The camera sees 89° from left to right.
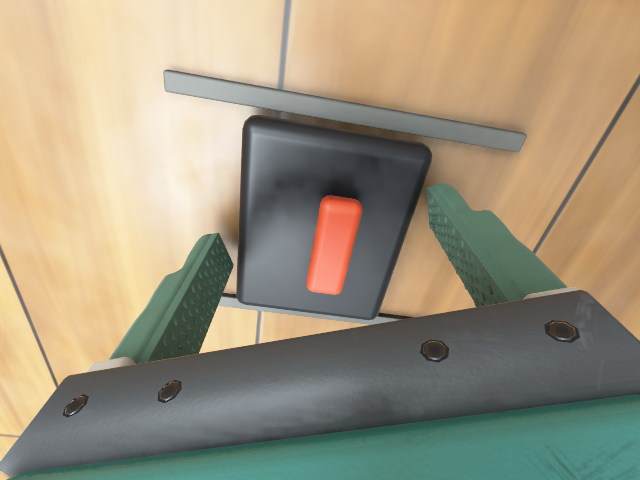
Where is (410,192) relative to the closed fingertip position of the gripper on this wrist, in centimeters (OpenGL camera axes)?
(3.7, 1.5, 1.2)

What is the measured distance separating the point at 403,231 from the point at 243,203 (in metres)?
0.074

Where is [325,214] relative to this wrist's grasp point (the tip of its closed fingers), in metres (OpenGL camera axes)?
(0.001, 0.005, 0.017)

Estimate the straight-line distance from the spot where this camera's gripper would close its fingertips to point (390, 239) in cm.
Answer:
3.2

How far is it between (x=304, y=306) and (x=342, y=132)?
0.301 ft

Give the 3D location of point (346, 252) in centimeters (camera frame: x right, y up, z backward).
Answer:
(1.2, -0.6, -14.5)

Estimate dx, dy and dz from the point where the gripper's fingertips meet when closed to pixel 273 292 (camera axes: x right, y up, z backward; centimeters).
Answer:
(-2.6, -3.3, -1.8)

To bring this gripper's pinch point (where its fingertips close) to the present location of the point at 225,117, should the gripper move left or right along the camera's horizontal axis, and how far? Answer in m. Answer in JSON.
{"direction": "left", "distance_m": 0.041}

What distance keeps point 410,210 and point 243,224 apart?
0.076m

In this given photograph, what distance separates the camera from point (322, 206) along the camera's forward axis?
135 mm

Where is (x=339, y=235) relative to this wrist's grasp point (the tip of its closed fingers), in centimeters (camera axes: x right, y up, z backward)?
(0.7, -0.3, 1.2)

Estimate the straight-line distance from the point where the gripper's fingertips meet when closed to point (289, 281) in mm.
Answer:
34

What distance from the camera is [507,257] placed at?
0.090 m

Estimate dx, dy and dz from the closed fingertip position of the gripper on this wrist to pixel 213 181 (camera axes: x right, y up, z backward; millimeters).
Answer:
(-51, 22, -1)

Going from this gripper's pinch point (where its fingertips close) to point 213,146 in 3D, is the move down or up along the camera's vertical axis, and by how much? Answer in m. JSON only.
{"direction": "up", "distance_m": 0.036}

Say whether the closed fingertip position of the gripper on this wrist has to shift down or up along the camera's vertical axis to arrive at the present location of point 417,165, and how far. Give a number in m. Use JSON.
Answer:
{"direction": "up", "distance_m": 0.025}

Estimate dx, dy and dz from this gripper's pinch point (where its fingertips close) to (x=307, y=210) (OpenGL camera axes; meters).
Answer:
(-0.007, 0.008, 0.007)

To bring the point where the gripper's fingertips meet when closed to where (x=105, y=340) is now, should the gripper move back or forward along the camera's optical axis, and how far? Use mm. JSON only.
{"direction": "forward", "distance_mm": 58}

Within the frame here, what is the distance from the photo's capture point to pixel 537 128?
0.139 m

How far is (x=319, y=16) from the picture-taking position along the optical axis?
4.70 inches
